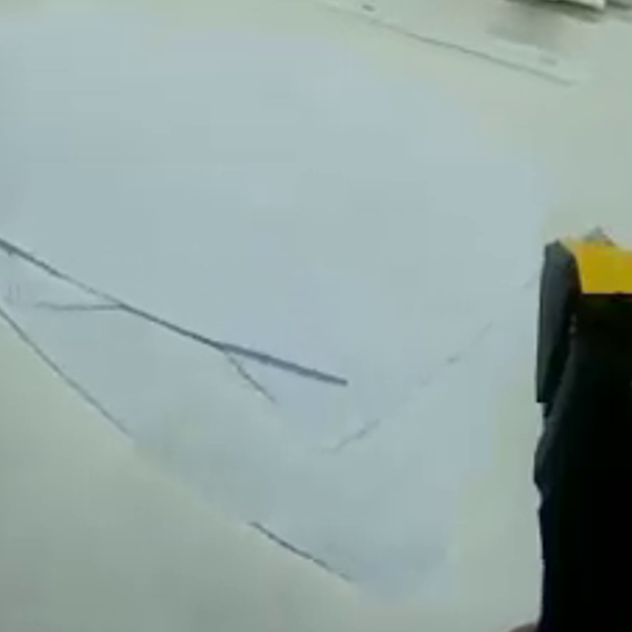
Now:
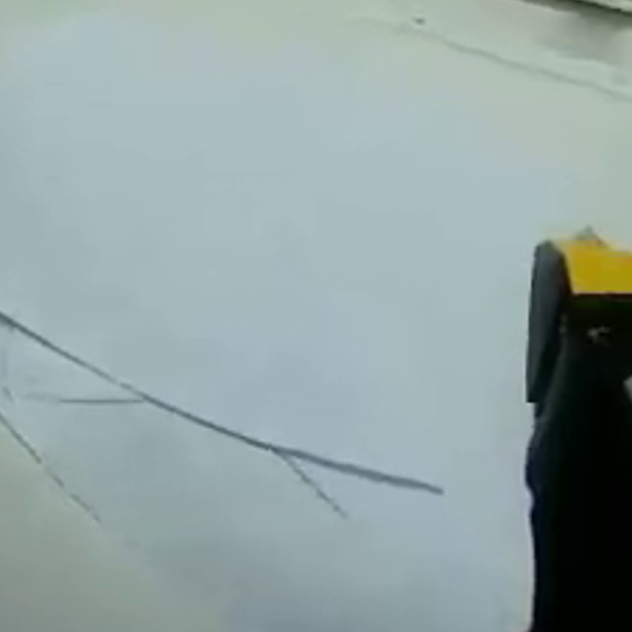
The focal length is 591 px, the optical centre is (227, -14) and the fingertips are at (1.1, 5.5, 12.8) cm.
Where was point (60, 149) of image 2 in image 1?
[52, 119]
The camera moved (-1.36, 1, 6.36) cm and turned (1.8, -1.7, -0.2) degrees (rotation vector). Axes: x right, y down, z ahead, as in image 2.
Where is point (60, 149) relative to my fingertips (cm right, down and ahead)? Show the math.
Match in image 1: (52, 119)
Lens distortion: too large to triangulate
Estimated depth ≈ 30.9 cm
Right of the camera ≈ -9.3 cm
Down from the camera ≈ 9.1 cm
From the fingertips = (right, down, depth) - fingertips = (-9.3, 9.1, 30.9) - (1.1, 5.5, 12.8) = (-10.4, 3.6, 18.1) cm
Between the fingers? no
